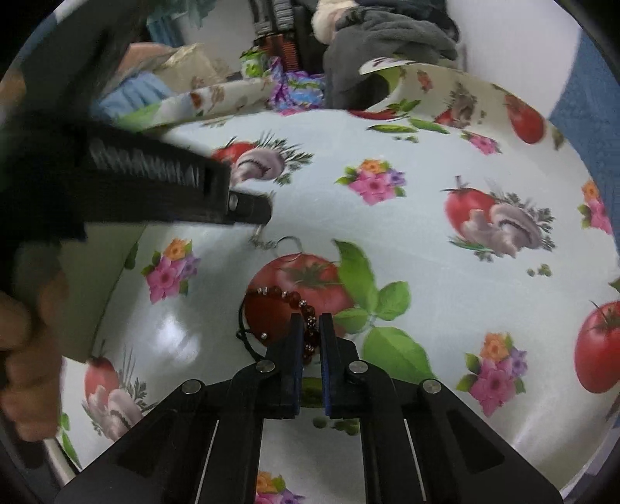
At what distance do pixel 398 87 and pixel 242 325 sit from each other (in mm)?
582

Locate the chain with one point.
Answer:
(263, 244)

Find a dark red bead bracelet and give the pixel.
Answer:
[288,296]

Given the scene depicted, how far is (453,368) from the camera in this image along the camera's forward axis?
0.111 metres

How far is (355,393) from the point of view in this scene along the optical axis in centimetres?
7.0

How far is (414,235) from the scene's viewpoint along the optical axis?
0.520ft

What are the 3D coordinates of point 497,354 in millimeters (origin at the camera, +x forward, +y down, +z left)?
(107, 61, -122)

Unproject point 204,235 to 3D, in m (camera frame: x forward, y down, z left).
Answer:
(0.174, -0.018, 0.080)

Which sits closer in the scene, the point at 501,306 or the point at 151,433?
the point at 151,433

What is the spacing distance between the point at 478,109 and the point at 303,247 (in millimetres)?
326

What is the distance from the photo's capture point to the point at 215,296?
149 mm

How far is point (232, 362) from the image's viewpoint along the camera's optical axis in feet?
0.415

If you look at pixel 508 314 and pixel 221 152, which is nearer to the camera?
pixel 508 314

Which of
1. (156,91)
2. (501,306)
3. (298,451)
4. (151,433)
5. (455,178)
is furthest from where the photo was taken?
(156,91)

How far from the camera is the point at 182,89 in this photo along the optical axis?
1.609ft

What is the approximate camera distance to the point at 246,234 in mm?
170

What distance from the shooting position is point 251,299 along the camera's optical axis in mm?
145

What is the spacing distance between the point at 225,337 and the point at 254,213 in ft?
0.248

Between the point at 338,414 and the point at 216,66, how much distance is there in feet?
2.997
